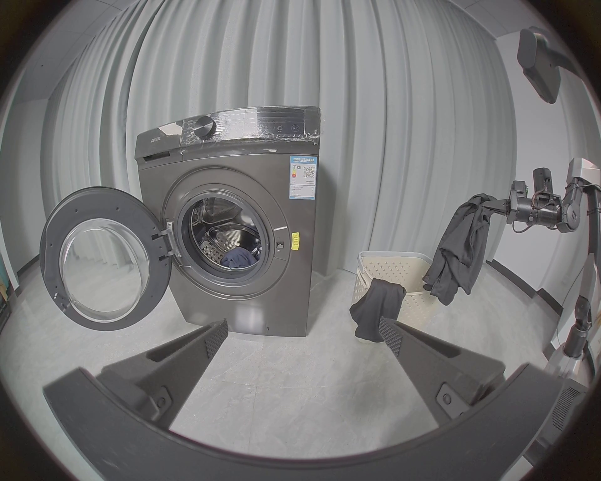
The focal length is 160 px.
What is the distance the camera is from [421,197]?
903 mm

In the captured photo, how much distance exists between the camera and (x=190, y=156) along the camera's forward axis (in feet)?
1.184

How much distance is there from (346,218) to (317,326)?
2.210 ft

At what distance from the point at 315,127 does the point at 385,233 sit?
884 mm

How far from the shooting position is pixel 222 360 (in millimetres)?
519

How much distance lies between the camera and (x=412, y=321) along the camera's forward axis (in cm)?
55.4

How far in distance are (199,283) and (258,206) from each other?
38.6 centimetres

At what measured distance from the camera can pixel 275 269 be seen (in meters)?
0.504

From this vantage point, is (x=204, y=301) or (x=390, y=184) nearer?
(x=204, y=301)

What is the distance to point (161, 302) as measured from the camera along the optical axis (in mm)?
731

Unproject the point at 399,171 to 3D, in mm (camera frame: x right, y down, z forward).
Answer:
(603, -411, 845)

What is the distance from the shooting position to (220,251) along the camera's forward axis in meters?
0.797

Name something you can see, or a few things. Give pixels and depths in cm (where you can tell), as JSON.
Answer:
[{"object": "drum", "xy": [228, 242], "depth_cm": 81.4}, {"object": "door", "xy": [100, 256]}]

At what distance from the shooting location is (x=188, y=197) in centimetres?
41.9

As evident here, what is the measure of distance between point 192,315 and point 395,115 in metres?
1.505

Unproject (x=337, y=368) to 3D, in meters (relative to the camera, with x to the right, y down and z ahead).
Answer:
(0.146, 0.506, 0.520)

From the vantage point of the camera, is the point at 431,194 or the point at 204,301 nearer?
the point at 204,301

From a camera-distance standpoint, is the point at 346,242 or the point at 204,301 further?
the point at 346,242
